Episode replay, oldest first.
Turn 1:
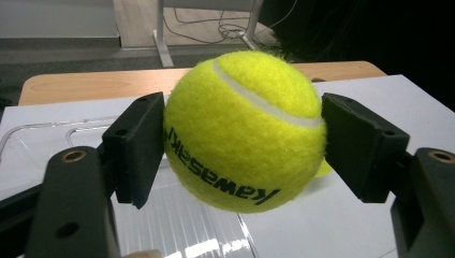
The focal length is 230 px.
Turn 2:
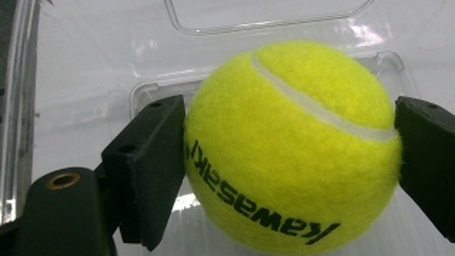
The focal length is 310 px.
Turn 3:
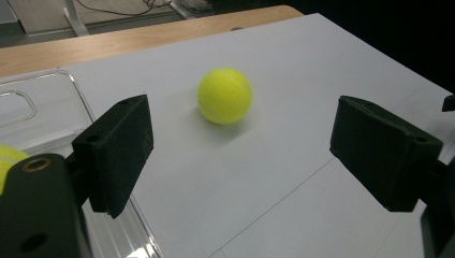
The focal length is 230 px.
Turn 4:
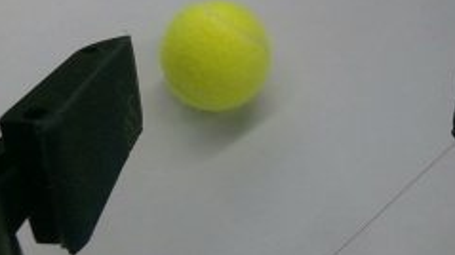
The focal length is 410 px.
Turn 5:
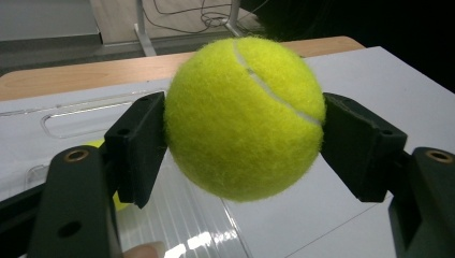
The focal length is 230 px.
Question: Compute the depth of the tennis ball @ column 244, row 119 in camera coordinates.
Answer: That's 3.2 inches.

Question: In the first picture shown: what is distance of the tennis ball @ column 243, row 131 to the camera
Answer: I'd say 3.2 inches.

